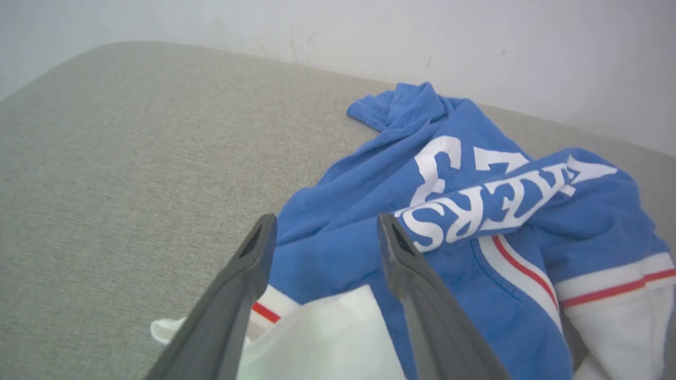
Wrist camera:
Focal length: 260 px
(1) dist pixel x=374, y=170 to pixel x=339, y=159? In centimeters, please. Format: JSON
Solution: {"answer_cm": 3.8}
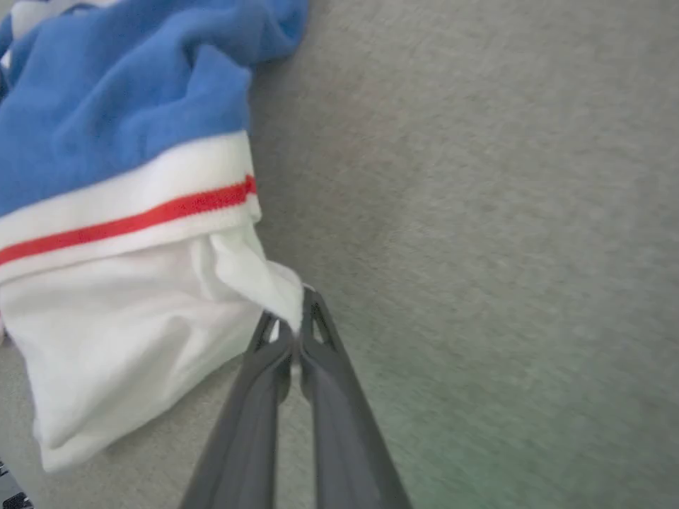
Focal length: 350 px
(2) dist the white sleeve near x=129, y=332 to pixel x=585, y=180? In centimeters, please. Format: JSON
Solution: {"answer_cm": 14.9}
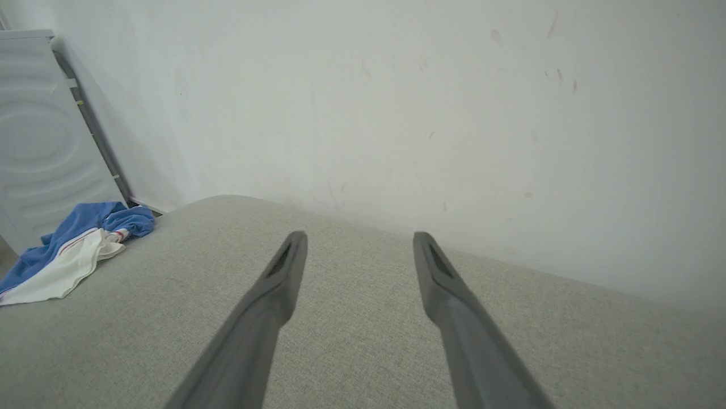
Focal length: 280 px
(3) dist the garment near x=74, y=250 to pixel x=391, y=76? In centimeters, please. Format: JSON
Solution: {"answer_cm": 55.3}
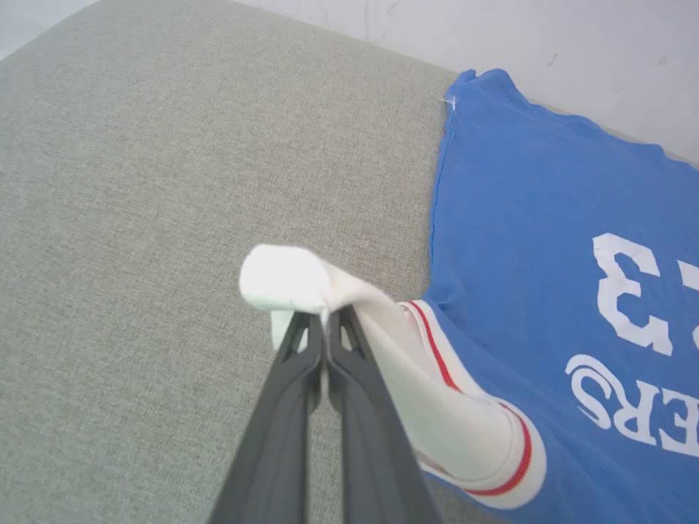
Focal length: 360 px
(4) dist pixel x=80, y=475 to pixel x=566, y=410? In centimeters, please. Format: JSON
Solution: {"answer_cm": 22.9}
